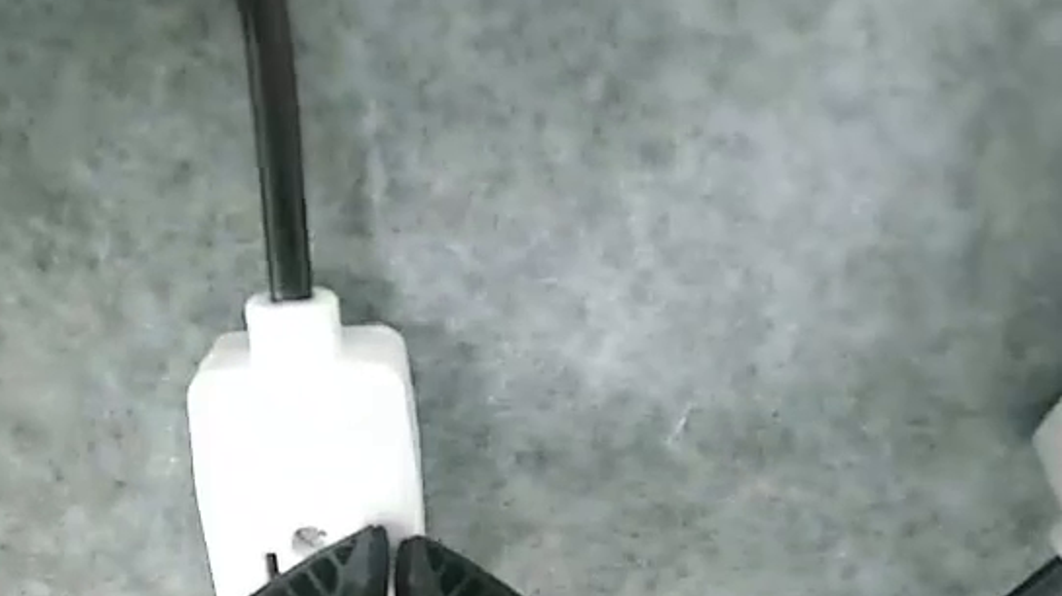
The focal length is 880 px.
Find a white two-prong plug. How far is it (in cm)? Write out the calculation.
Pixel: (303, 408)
Opposite edges: (193, 459), (416, 429)
Size in pixels = √((416 − 193)² + (459 − 429)²) = 225 px
True size ≈ 2.9 cm
Distance = focal length × true size ÷ size in pixels = 880 × 2.9 ÷ 225 = 11.3 cm
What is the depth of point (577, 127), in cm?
11.2
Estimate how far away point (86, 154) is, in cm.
11.5
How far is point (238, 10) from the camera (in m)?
0.106
